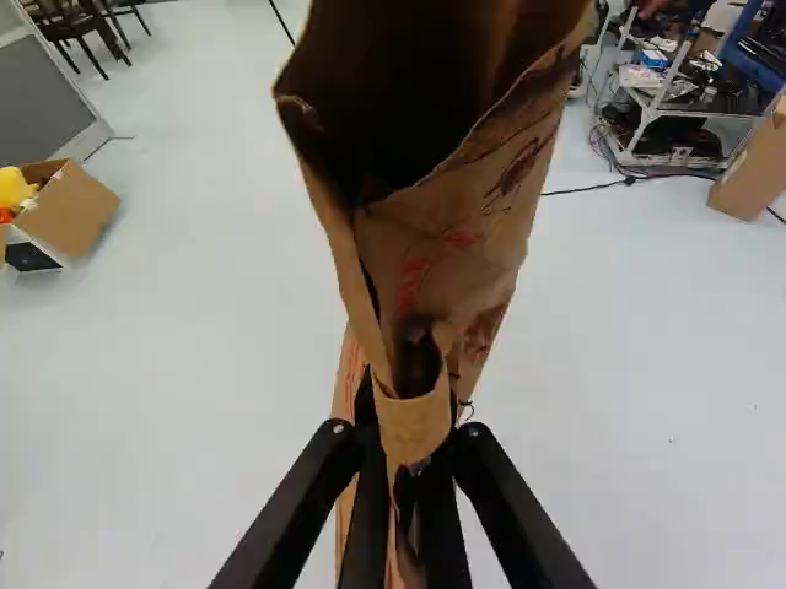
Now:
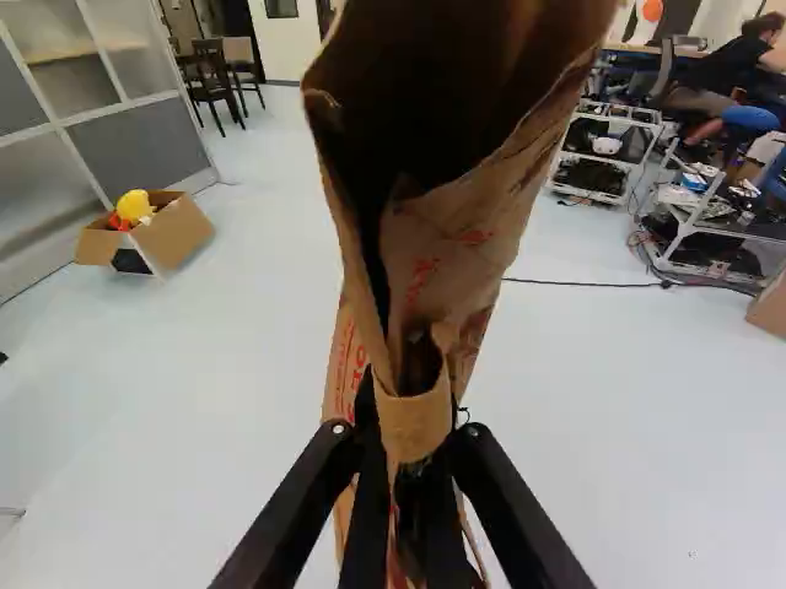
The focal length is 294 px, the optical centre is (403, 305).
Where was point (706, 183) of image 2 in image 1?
[668, 59]
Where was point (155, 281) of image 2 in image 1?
[63, 274]
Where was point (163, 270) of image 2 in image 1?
[71, 260]
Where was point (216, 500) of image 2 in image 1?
[204, 494]
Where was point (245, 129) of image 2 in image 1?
[131, 65]
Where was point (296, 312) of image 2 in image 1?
[243, 279]
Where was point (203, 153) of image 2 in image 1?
[84, 106]
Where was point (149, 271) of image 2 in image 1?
[55, 264]
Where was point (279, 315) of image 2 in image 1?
[224, 287]
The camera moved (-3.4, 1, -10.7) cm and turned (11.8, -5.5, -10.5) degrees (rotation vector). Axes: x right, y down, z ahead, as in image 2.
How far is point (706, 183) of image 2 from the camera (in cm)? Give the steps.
Same point in image 1: (668, 59)
Lens distortion: too large to triangulate
Estimated depth ≈ 160.7 cm
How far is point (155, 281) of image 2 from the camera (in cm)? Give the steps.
Same point in image 1: (63, 274)
Lens distortion: too large to triangulate
Estimated depth ≈ 157.3 cm
